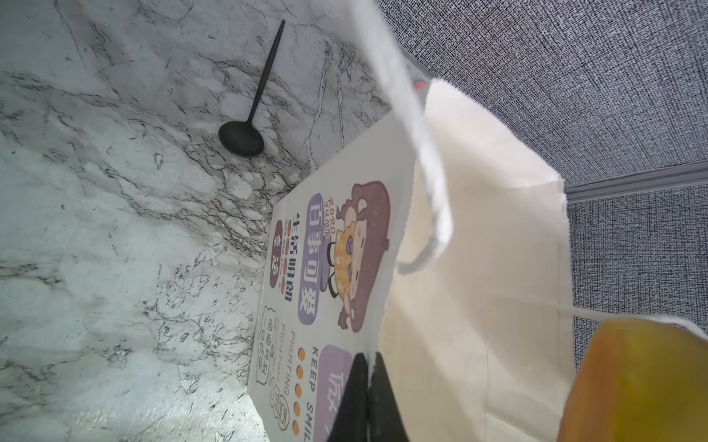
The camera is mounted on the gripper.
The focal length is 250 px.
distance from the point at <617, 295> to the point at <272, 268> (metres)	0.821
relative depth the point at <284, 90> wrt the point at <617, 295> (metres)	-0.272
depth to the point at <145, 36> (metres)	0.268
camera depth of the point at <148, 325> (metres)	0.248
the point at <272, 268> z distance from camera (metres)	0.270
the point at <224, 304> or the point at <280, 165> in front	point at <224, 304>
